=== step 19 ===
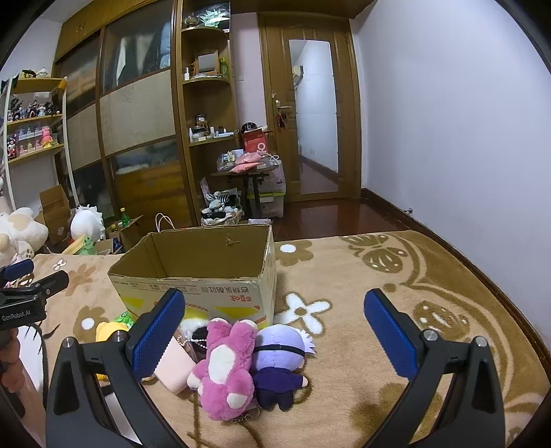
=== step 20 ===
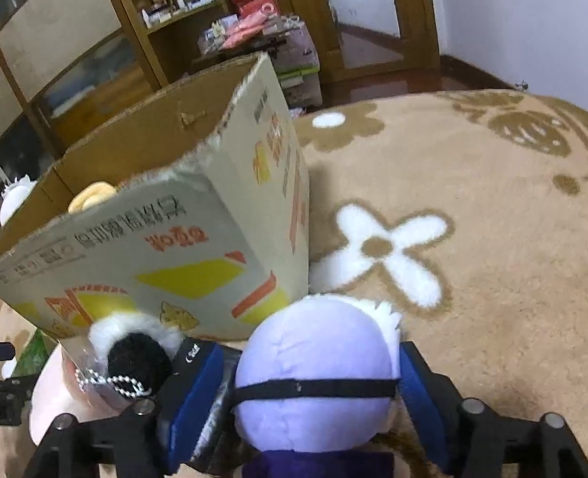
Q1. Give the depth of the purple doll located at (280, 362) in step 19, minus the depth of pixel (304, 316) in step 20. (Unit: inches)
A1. 3.6 in

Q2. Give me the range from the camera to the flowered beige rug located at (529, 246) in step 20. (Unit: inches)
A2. 5.2 in

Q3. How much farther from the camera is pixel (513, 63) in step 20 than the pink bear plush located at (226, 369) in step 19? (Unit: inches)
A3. 31.8 in

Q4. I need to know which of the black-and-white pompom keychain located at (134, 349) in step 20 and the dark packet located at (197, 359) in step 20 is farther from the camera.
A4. the black-and-white pompom keychain

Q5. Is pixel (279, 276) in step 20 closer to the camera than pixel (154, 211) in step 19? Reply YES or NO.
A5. YES

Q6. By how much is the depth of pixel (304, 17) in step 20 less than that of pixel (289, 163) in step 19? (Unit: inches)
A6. 20.7 in

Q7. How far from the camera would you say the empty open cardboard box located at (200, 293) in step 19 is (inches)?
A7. 9.1 in

